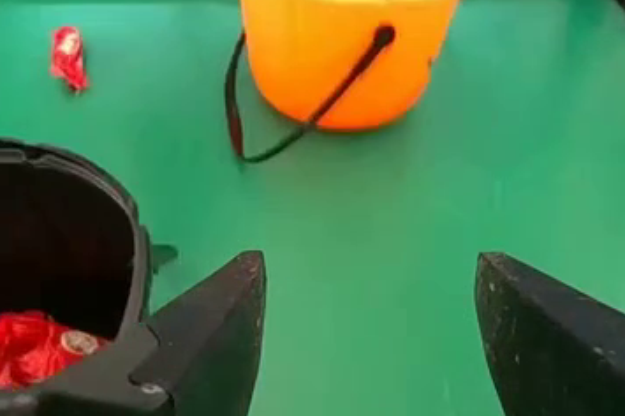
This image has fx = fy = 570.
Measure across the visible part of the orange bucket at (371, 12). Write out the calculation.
Actual size ≈ 14.9 cm
Edges: (243, 12), (453, 12)
Size in the image = 453 − 243 = 210 px
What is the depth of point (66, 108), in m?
0.49
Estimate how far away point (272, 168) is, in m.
0.44
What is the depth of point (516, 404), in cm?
8.7
